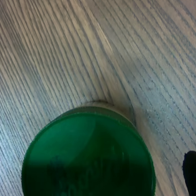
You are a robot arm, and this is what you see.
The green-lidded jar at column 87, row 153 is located 0.4 inches from the end effector's fingertips.
